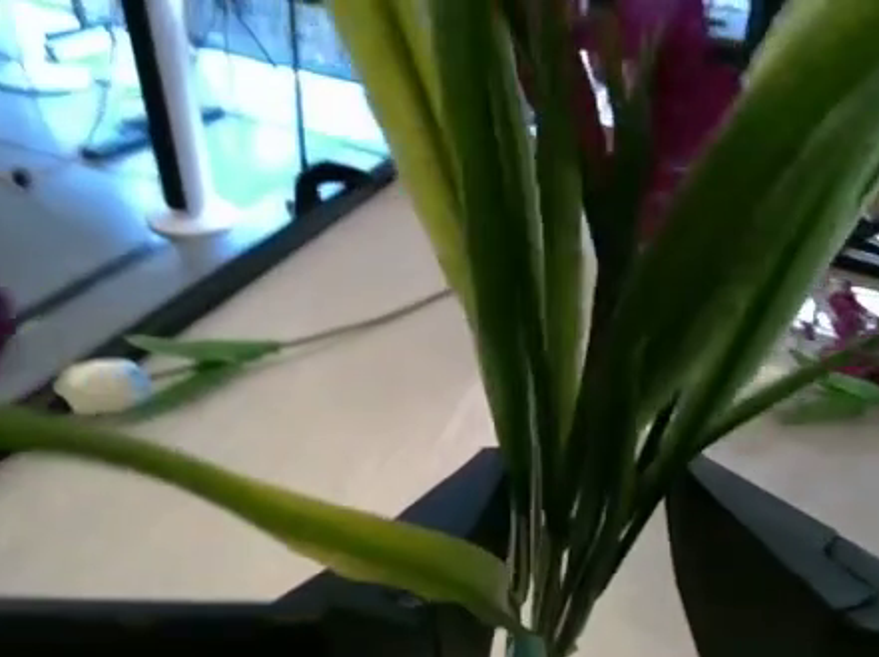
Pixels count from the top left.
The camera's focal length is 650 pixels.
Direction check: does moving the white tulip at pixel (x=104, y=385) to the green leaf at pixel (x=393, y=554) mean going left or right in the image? Right
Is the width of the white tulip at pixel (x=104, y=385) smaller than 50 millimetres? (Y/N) Y
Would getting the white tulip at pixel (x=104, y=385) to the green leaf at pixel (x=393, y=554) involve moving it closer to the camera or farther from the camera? Closer
